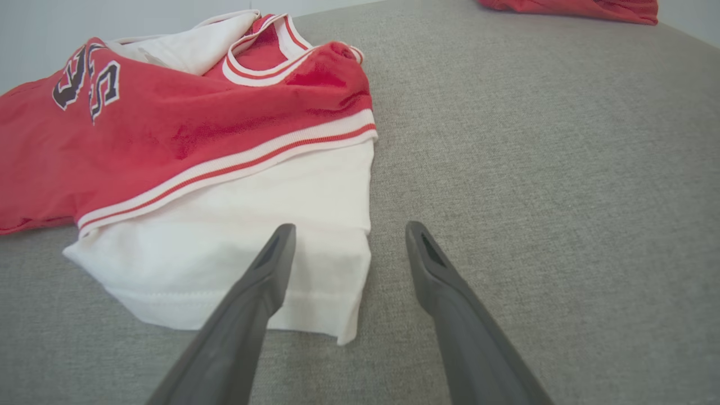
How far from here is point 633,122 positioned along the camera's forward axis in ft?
0.47

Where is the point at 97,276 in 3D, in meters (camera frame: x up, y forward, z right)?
(-0.024, 0.121, -0.119)

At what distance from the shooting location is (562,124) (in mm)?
149

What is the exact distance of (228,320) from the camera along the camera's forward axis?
6.9 centimetres

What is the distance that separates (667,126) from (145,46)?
0.36 m

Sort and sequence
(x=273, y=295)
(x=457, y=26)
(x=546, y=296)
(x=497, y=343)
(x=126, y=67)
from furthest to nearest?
1. (x=457, y=26)
2. (x=126, y=67)
3. (x=546, y=296)
4. (x=273, y=295)
5. (x=497, y=343)

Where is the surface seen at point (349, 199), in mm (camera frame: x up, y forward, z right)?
(12, 132, -5)

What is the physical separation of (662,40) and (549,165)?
0.644 feet

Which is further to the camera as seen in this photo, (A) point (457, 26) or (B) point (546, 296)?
(A) point (457, 26)

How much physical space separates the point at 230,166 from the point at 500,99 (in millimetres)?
161

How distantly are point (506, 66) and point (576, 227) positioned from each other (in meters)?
0.13

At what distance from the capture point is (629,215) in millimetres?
115

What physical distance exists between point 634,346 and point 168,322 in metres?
0.18

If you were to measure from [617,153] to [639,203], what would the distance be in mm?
31

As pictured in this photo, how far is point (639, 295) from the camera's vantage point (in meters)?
0.10

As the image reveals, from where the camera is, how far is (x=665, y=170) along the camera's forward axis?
0.12 meters

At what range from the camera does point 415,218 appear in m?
0.13

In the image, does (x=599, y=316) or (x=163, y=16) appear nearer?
(x=599, y=316)

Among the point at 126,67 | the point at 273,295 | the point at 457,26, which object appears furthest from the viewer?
the point at 457,26

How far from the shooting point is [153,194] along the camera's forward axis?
5.35 inches

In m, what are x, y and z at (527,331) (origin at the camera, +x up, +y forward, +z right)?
(-0.040, 0.101, 0.061)

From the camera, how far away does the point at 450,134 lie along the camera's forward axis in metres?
0.15

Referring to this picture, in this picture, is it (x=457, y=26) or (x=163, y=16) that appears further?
(x=163, y=16)
